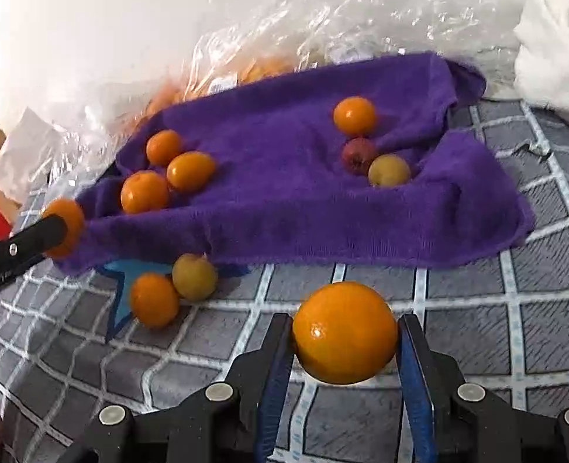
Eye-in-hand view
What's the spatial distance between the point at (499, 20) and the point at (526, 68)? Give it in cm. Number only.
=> 14.3
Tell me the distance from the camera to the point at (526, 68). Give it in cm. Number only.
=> 21.5
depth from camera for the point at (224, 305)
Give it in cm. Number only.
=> 20.1
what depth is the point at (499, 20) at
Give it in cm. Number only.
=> 29.6
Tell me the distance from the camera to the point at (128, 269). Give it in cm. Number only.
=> 26.3
